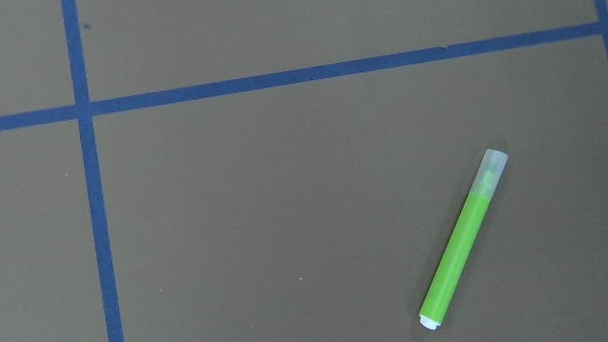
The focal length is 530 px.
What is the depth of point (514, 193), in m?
0.394
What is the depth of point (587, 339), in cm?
38.6
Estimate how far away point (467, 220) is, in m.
0.376
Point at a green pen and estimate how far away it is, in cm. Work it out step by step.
Position in the image: (433, 311)
Edge pixels: (426, 328), (497, 151)
Apparent size = sqrt((497 - 426)**2 + (328 - 151)**2) = 191 px
Actual size ~ 13.5 cm
Distance = focal length * actual size / apparent size = 530 * 13.5 / 191 = 37.5 cm
